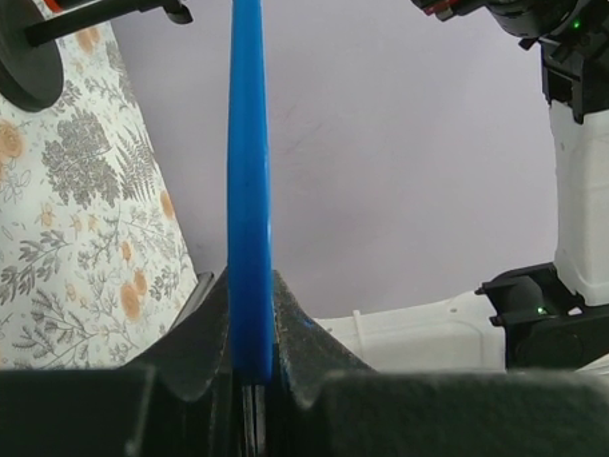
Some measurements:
Looking through the camera, pixel <96, 254> is about 47.4 centimeters away.
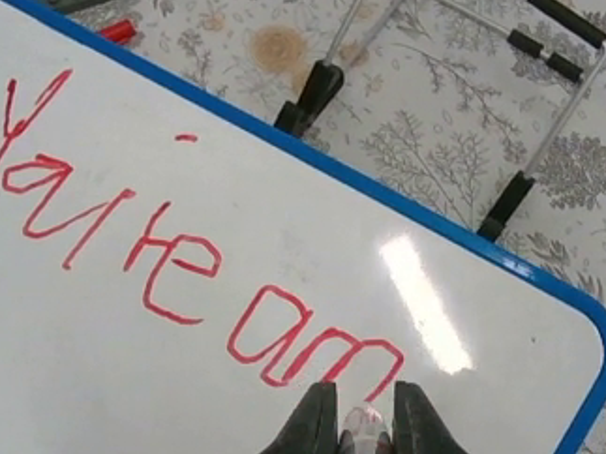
Looking through the camera, pixel <409, 308> is about 23.7 centimeters away.
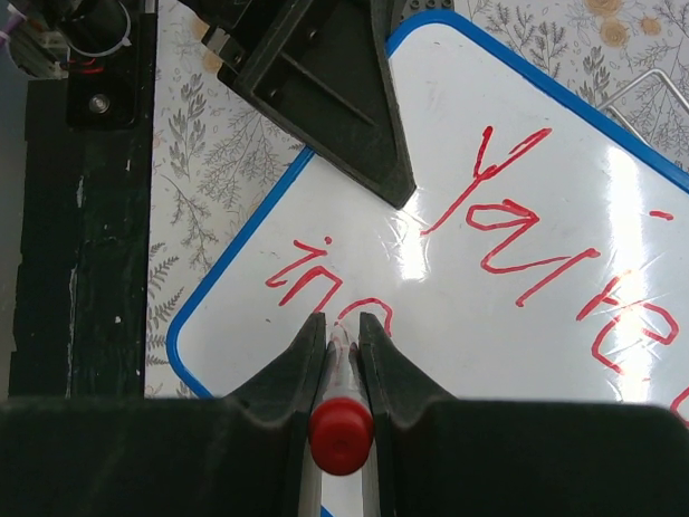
Looking through the camera, pixel <194, 385> is about 21.3 centimeters away.
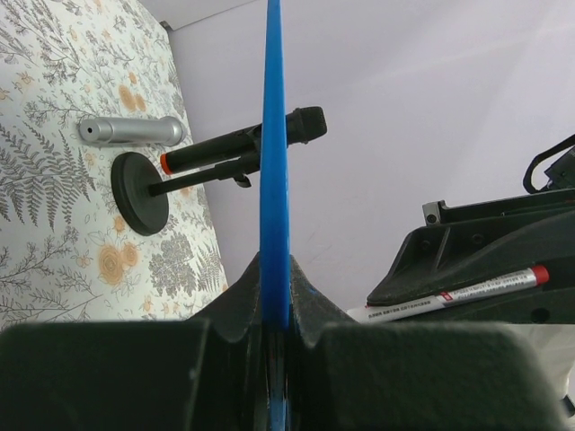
Looking through the camera, pixel <29, 195> is about 30.1 centimeters away.
